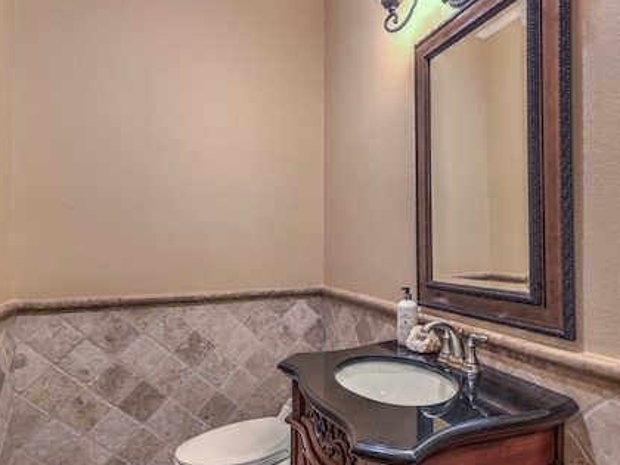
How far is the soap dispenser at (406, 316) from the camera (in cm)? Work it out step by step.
Endpoints: (404, 286), (404, 345)
Physical size ≈ 19.8 cm
Size in the image = 345 − 286 = 59 px
Focal length ≈ 410 px
Depth = focal length × physical size ÷ size in the image = 410 × 19.8 ÷ 59 = 137.6 cm
